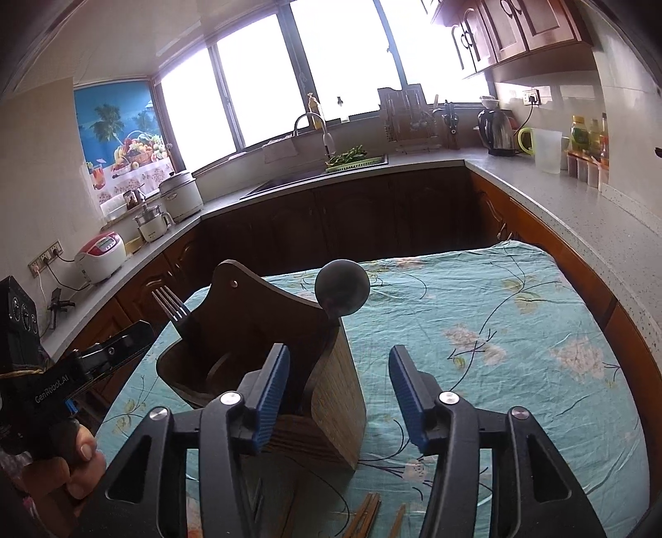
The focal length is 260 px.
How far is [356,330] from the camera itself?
33.8cm

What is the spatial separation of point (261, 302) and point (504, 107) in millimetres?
1929

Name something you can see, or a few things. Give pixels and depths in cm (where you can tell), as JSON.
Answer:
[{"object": "fork", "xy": [173, 308], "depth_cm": 19.7}, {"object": "dark ladle", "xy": [342, 293], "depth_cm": 16.2}, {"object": "countertop", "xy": [579, 206]}]

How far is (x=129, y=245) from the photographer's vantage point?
3.804ft

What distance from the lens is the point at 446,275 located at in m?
0.384

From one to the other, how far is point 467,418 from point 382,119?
1.492m

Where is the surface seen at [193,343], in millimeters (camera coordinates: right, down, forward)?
(-125, 52, 195)

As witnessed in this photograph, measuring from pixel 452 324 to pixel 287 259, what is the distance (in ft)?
3.846

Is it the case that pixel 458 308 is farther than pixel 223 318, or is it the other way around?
pixel 458 308

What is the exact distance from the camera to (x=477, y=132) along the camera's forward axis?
3.781 ft

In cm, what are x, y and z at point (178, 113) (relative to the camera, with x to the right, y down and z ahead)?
(-140.1, -151.3, 156.5)

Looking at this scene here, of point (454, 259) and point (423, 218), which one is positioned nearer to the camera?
point (454, 259)

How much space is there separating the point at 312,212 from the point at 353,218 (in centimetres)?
19.9

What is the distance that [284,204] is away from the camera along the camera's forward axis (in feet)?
3.894

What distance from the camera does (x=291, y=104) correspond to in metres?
1.501

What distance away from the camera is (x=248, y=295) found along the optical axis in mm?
169

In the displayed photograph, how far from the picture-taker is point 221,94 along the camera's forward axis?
4.800 ft

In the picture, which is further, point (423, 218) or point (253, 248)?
point (253, 248)
